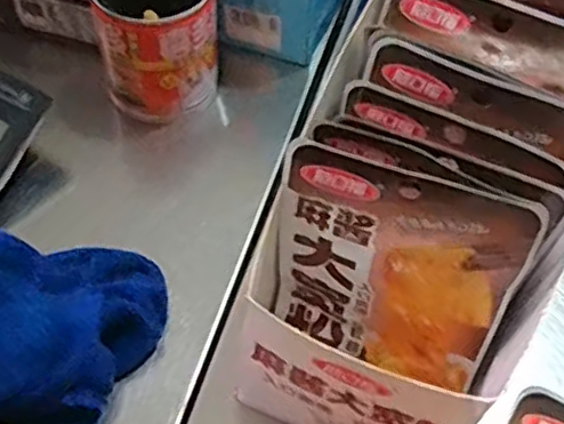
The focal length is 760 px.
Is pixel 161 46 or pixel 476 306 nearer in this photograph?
pixel 476 306

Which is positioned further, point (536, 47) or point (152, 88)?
point (152, 88)

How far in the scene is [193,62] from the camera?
0.40 m

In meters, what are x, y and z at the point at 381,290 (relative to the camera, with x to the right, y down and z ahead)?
(0.038, 0.030, 0.285)

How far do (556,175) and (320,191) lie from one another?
0.08 metres

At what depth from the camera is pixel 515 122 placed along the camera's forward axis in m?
0.27

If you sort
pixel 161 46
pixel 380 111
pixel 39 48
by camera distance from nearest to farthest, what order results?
pixel 380 111 < pixel 161 46 < pixel 39 48

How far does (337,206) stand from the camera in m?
0.27

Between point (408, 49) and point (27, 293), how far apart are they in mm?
187

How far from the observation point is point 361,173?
0.825 ft

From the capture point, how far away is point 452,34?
0.953 ft

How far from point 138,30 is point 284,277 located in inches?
5.96

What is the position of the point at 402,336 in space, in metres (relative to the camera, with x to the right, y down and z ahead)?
(0.050, 0.052, 0.316)

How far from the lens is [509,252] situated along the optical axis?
0.25m

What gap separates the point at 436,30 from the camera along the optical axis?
29.2 cm

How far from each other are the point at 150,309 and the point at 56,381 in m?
0.06

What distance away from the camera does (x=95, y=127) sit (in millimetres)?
452

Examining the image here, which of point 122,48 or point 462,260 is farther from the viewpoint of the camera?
point 122,48

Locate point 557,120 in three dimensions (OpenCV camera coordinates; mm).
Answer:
(97, -32, 267)

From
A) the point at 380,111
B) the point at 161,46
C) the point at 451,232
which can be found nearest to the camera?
the point at 451,232

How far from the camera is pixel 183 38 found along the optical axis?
386 millimetres

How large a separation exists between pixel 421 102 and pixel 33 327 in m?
0.18
